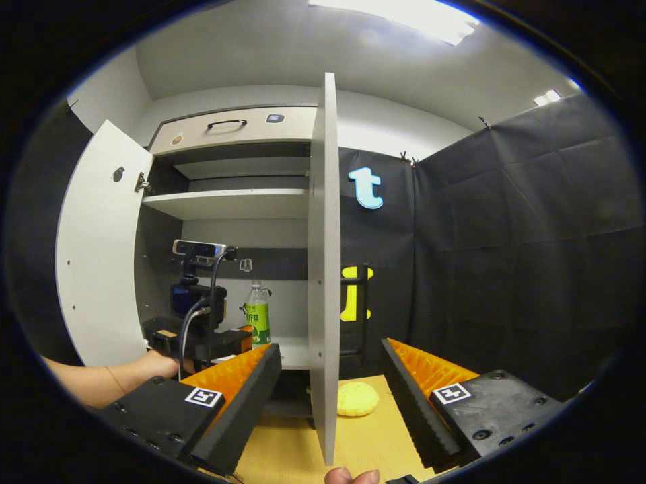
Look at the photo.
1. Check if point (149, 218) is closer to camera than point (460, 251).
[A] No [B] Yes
B
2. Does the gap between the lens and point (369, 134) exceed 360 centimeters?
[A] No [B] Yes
A
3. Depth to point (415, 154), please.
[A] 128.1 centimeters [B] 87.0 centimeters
A
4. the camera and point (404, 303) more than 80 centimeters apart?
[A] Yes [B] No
A
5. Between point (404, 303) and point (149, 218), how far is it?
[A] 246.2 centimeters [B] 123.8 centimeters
B
